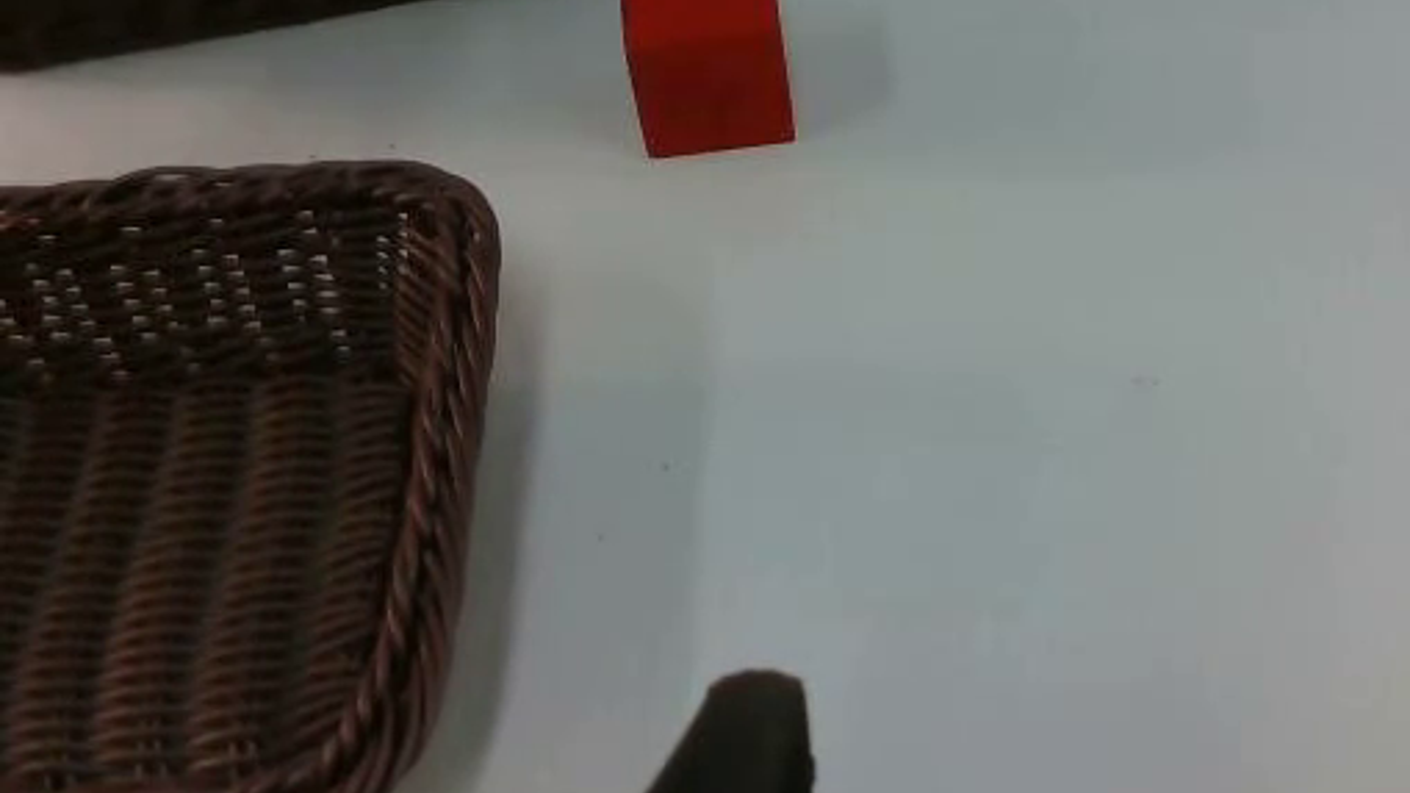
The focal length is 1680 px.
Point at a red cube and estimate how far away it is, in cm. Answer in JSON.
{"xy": [699, 1], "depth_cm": 53.4}
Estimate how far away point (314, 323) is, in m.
0.484
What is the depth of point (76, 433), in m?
0.482
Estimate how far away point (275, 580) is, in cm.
44.5
